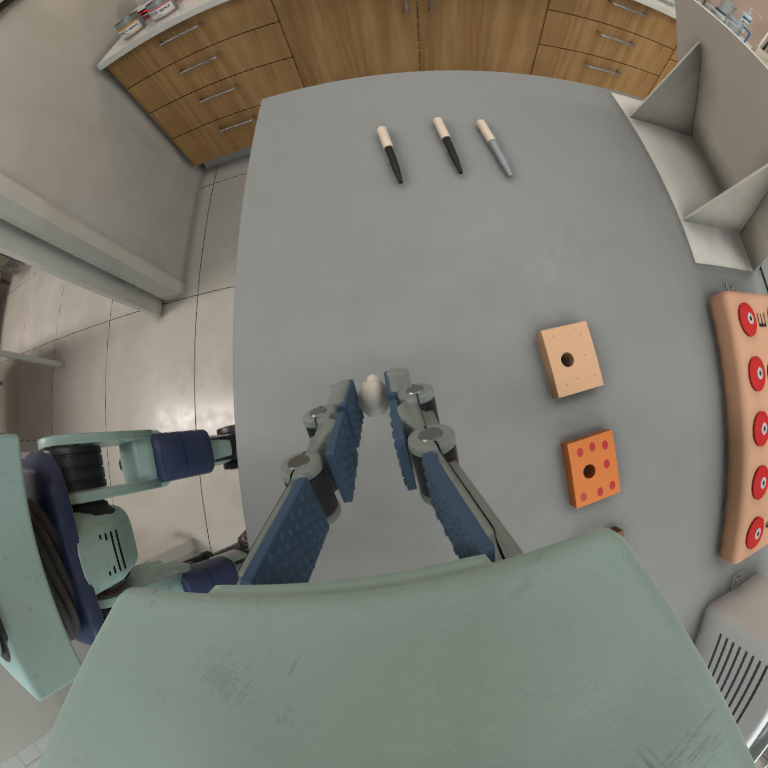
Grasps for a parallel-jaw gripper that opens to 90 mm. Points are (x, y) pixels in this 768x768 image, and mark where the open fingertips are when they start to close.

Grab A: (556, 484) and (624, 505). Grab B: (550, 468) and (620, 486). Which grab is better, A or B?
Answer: B

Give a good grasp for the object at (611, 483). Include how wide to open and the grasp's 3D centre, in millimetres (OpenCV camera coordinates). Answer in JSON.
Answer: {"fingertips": [[554, 479], [620, 456]], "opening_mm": 67, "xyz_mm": [168, 69, 238]}

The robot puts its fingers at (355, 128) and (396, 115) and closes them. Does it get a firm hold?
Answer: No

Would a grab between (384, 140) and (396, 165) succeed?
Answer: No

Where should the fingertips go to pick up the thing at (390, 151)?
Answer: [[375, 159], [405, 153]]

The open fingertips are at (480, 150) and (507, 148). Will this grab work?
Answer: Yes

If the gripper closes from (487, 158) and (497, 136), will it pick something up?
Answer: No

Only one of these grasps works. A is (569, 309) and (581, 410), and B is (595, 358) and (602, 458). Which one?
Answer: A

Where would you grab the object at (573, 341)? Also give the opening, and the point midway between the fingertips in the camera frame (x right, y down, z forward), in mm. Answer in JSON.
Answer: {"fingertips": [[532, 369], [599, 351]], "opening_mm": 67, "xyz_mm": [150, -19, 248]}

